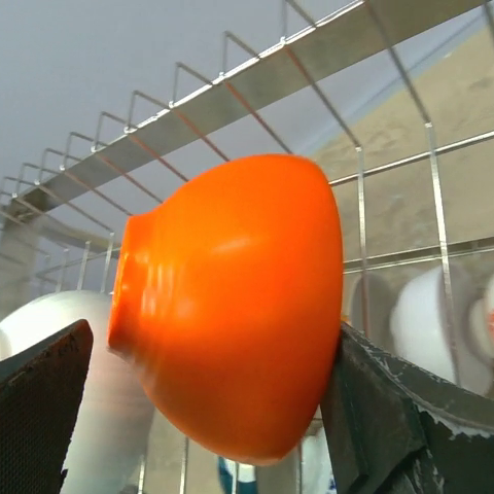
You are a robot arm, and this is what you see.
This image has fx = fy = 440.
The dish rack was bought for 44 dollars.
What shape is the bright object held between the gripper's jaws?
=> It is a rounded, deep bowl shape with a narrower ring-like foot at one end.
Does the orange bowl at (232, 298) fit in 100 mm of space side to side?
=> Yes.
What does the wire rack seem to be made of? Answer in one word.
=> Metal
Estimate depth: the orange bowl at (232, 298). Answer in millimetres. Answer in a sentence.
=> It's roughly 118 mm from the lens.
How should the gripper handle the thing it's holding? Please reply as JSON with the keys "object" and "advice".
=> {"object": "orange bowl", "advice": "Keep a steady, gentle grip on its smooth surface and lift it clear of the wire rack without bumping the dishes nearby."}
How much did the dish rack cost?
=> 44 dollars
